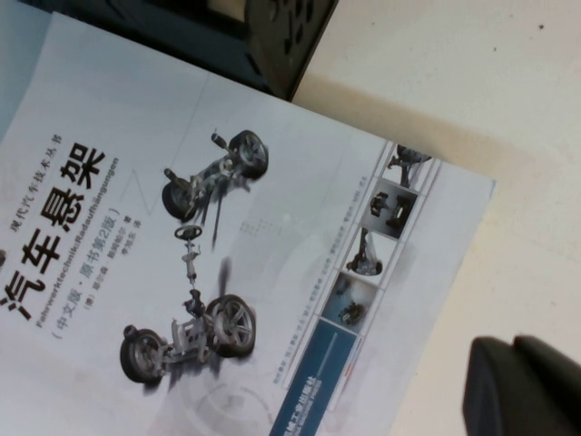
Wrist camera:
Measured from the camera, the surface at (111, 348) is 29.6 centimetres away.
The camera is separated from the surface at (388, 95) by 31.7 centimetres.
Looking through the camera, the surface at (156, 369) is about 29.0 centimetres away.
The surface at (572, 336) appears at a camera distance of 28.2 centimetres.
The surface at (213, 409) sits 28.3 centimetres from the camera.
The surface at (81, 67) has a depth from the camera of 31.8 centimetres.
